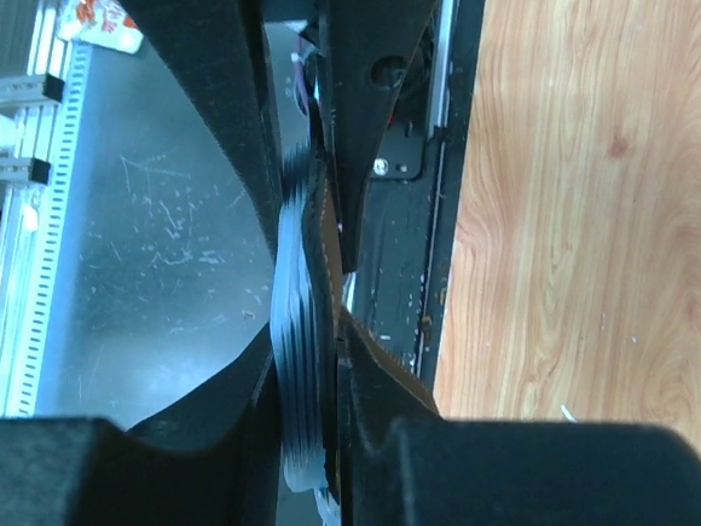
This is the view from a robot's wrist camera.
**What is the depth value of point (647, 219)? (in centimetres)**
38.2 cm

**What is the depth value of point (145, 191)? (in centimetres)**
58.4 cm

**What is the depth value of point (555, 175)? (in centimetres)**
41.1 cm

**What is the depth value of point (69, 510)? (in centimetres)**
3.1 cm

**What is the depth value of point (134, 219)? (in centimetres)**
58.6 cm

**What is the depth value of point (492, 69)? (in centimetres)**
44.1 cm

